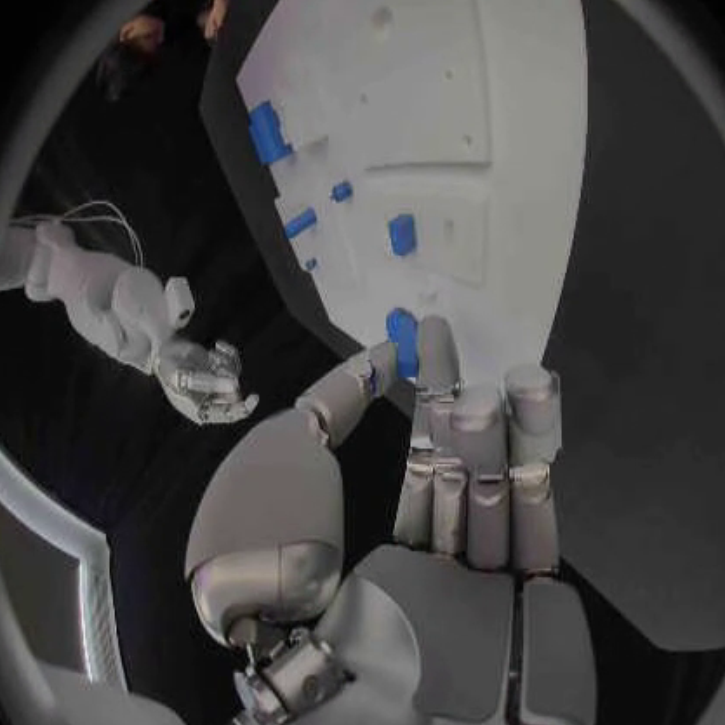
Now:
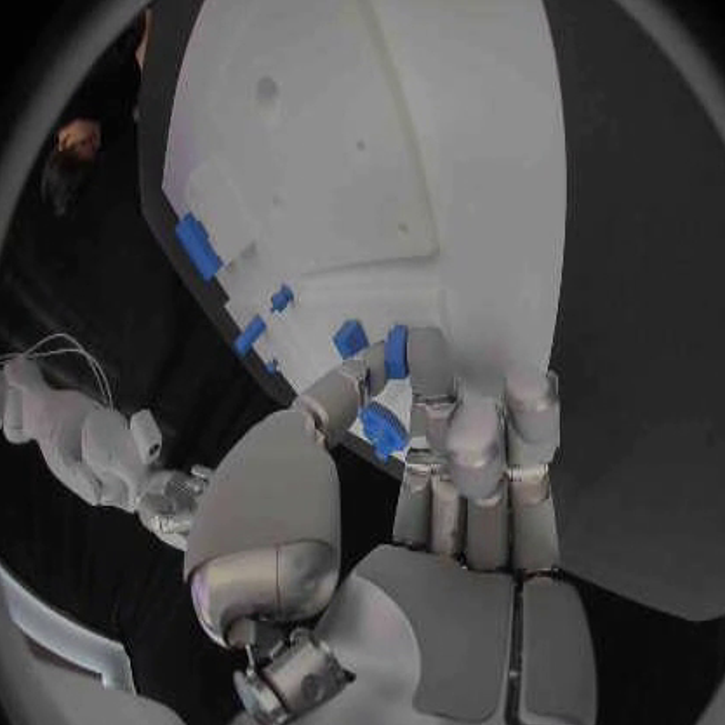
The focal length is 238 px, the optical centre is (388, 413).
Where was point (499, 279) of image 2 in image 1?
[534, 197]
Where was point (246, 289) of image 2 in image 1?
[302, 182]
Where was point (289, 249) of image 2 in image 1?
[362, 144]
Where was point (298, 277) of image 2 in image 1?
[360, 172]
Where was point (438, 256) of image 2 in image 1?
[490, 170]
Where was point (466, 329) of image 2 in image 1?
[502, 237]
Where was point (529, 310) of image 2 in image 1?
[554, 227]
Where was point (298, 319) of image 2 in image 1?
[350, 214]
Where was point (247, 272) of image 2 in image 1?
[308, 166]
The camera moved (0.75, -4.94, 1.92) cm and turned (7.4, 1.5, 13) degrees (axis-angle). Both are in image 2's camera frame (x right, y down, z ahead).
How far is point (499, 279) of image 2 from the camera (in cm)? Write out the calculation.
Same point in image 1: (534, 197)
Lens distortion: too large to triangulate
Estimated depth: about 8.7 cm
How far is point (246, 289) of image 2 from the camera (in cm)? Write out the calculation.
Same point in image 1: (302, 182)
Lens distortion: too large to triangulate
Estimated depth: about 23.2 cm
